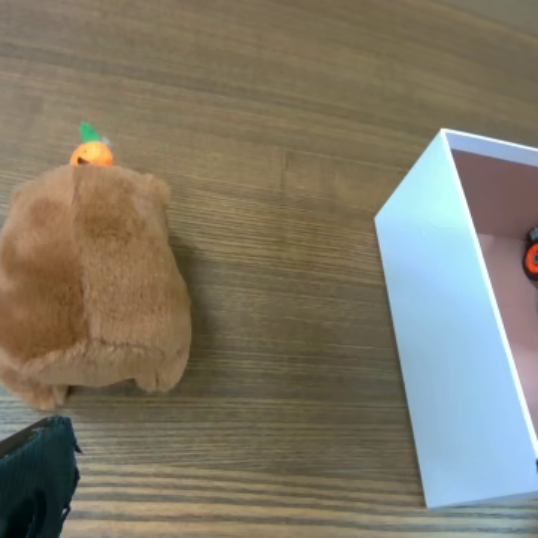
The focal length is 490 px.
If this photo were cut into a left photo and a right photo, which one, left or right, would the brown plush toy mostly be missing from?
Right.
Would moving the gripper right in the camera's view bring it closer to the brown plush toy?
No.
